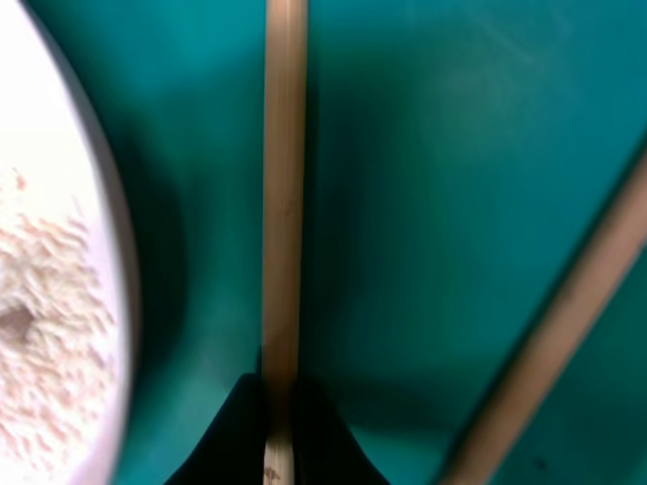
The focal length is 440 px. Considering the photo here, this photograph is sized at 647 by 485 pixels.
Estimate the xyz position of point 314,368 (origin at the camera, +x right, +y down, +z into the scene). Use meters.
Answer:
(-0.002, 0.027, 0.093)

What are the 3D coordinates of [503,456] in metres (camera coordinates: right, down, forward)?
(0.036, 0.043, 0.092)

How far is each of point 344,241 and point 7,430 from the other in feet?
0.304

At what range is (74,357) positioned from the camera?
9.2cm

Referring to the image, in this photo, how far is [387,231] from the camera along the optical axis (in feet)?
0.277

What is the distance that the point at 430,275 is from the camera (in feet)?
0.280

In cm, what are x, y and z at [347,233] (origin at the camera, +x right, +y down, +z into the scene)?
(0.4, -0.2, 8.5)

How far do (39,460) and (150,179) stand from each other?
7.4cm

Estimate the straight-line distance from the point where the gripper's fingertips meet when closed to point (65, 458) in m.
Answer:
0.054

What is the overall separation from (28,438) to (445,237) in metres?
0.105

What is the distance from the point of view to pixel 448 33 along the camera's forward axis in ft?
0.252

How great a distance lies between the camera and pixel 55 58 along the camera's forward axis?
8.1cm

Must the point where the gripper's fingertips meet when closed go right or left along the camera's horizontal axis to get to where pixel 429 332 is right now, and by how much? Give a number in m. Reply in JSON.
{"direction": "right", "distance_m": 0.031}

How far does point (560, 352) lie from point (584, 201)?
0.028 m

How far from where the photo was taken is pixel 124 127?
84mm

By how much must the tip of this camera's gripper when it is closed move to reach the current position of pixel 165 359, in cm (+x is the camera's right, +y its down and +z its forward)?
(-2.6, -0.8, 0.1)

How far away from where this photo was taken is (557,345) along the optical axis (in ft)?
0.283

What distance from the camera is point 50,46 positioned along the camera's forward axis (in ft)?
0.267

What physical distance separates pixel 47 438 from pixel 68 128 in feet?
0.237

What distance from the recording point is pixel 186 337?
0.308 ft

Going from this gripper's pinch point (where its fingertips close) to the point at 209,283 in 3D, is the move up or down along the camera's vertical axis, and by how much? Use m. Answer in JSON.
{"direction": "up", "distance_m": 0.026}

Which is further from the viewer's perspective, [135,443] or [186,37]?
[135,443]

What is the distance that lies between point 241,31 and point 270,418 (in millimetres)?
77

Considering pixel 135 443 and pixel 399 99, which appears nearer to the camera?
pixel 399 99
